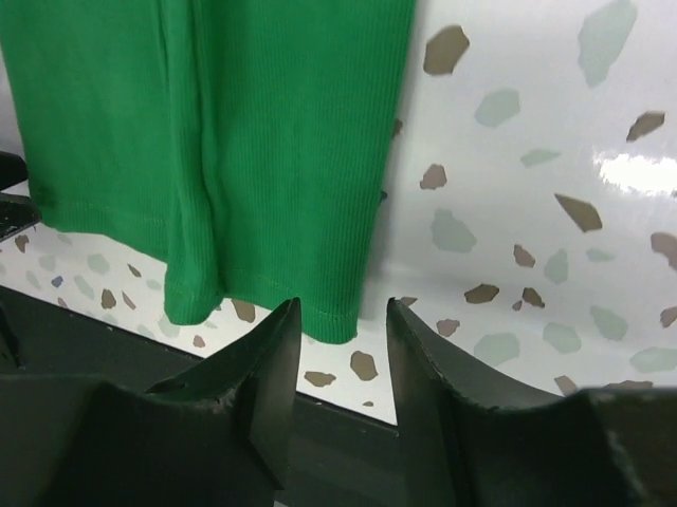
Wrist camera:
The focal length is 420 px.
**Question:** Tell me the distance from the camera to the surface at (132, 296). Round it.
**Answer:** 26 cm

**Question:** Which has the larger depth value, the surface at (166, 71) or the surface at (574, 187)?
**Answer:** The surface at (166, 71)

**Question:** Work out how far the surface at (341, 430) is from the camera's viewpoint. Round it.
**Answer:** 24 cm

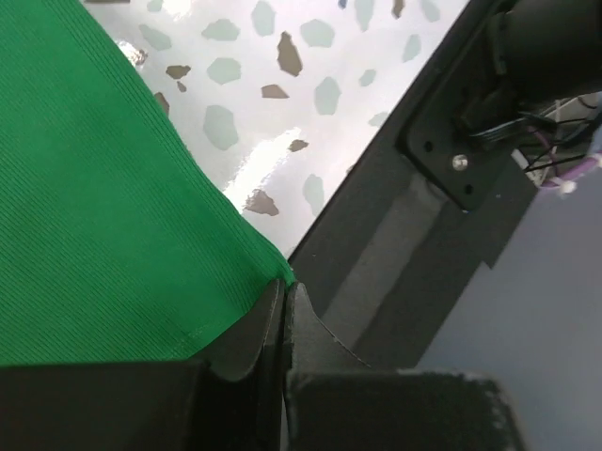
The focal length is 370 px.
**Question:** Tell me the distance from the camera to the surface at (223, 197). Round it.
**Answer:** 16 cm

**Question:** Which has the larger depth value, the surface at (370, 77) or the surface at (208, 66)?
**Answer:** The surface at (370, 77)

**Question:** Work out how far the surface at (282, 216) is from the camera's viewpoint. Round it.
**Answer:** 19 cm

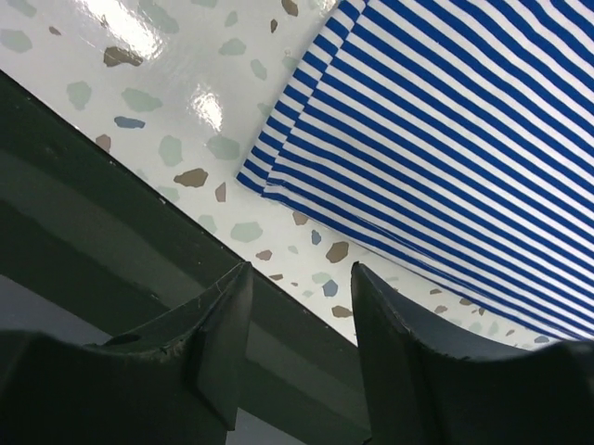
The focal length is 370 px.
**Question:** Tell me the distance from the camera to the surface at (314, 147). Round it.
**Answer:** 22 cm

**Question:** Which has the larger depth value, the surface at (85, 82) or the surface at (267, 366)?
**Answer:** The surface at (267, 366)

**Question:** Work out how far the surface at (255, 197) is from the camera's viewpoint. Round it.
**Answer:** 24 cm

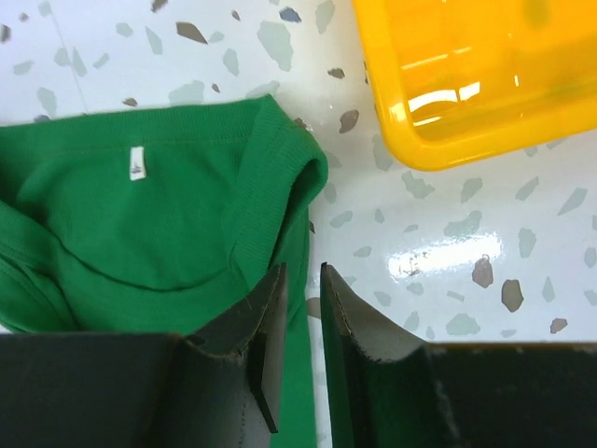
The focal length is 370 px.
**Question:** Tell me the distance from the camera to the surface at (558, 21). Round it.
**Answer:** 18 cm

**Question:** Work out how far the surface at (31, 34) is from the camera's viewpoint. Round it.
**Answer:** 20 cm

